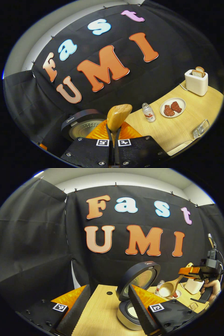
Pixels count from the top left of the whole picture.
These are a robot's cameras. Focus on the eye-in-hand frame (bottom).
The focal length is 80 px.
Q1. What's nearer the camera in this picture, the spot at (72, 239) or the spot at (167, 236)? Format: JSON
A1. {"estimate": "spot at (167, 236)"}

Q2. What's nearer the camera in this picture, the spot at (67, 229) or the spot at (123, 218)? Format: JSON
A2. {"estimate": "spot at (123, 218)"}

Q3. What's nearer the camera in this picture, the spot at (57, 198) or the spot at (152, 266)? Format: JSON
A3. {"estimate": "spot at (152, 266)"}

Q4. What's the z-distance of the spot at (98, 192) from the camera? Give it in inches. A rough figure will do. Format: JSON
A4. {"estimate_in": 28}

